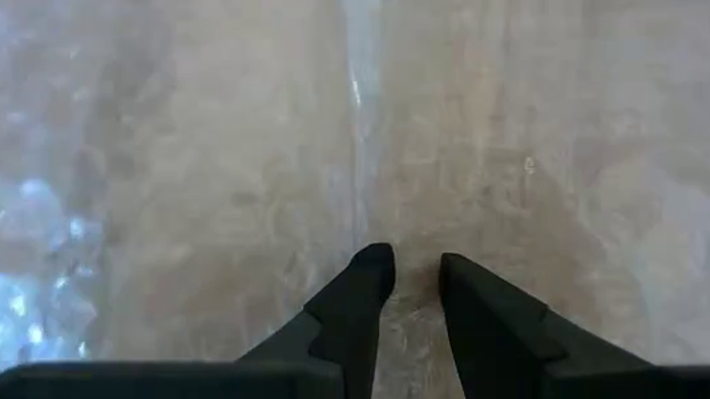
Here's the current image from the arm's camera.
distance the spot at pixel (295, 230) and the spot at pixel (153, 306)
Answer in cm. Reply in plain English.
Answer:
Measured point to point, the spot at pixel (295, 230) and the spot at pixel (153, 306) are 3.6 cm apart.
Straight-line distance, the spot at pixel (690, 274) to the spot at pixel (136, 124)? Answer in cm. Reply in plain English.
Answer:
The distance separating the spot at pixel (690, 274) and the spot at pixel (136, 124) is roughly 15.4 cm.
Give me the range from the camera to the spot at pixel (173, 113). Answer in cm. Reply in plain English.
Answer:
The image puts the spot at pixel (173, 113) at a depth of 10.3 cm.
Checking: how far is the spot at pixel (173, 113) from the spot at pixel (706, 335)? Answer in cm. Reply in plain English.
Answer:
The Euclidean distance from the spot at pixel (173, 113) to the spot at pixel (706, 335) measures 15.7 cm.
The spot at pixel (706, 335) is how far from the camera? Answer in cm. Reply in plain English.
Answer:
The spot at pixel (706, 335) sits 12.0 cm from the camera.
